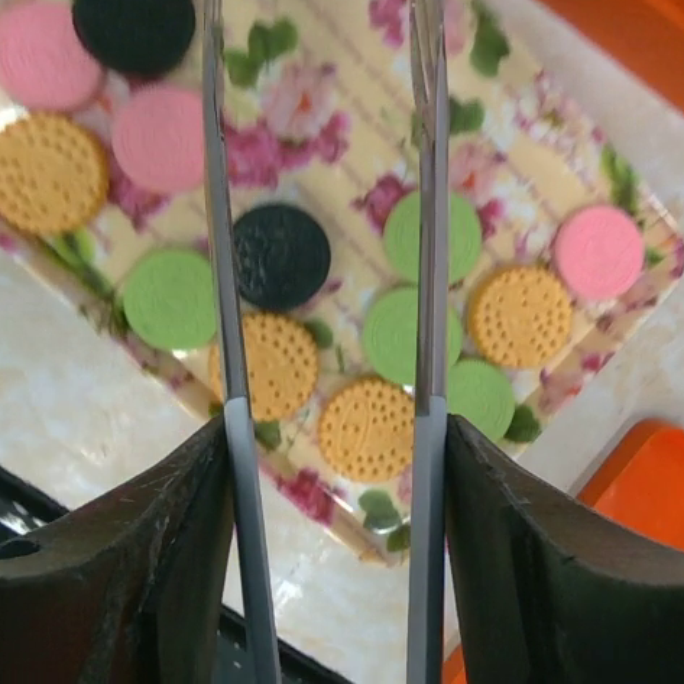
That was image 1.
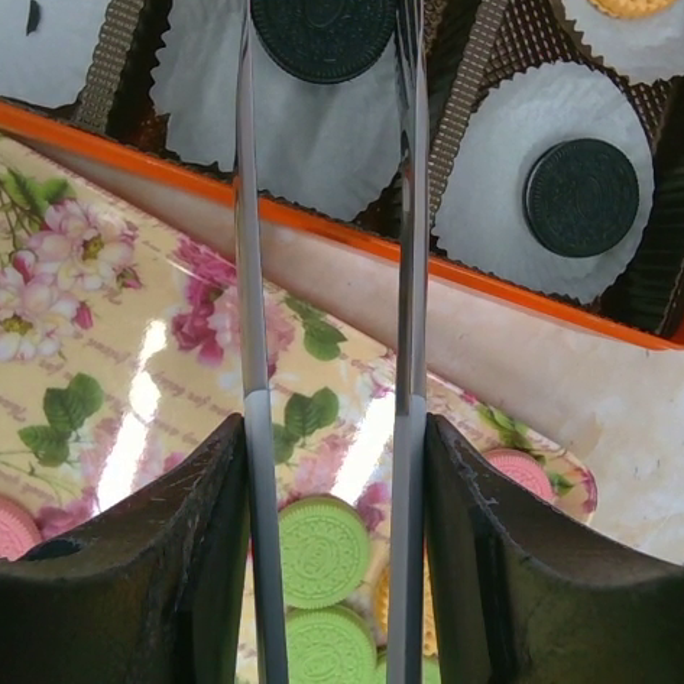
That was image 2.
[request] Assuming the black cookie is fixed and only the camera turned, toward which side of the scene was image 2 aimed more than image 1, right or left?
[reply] left
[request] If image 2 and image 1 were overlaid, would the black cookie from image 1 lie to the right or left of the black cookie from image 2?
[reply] left
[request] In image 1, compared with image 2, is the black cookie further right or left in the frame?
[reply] left
